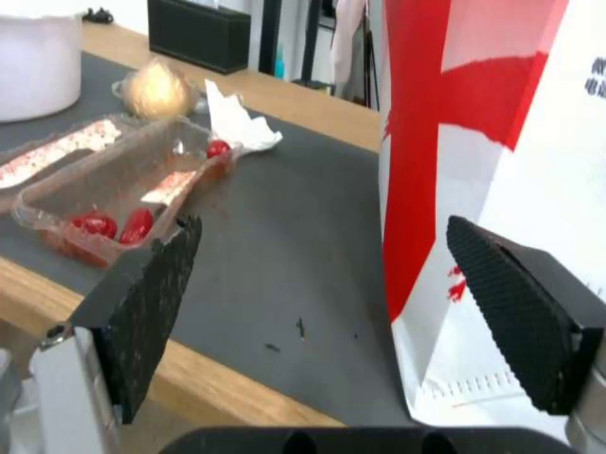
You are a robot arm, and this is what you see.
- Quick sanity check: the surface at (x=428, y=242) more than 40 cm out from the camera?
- No
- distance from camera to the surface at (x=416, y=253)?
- About 19.2 cm
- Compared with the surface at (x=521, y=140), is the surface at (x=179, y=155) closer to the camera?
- No
